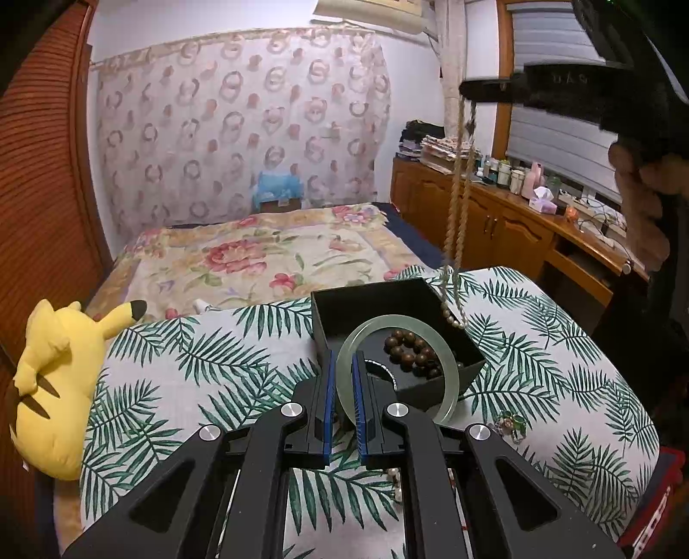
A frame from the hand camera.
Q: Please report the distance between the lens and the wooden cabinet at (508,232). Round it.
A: 119 cm
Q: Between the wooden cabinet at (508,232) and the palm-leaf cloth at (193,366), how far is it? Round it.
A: 146 cm
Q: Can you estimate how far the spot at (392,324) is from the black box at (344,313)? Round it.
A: 14 cm
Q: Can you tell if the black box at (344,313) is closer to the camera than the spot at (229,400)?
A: no
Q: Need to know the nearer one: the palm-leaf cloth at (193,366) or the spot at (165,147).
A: the palm-leaf cloth at (193,366)
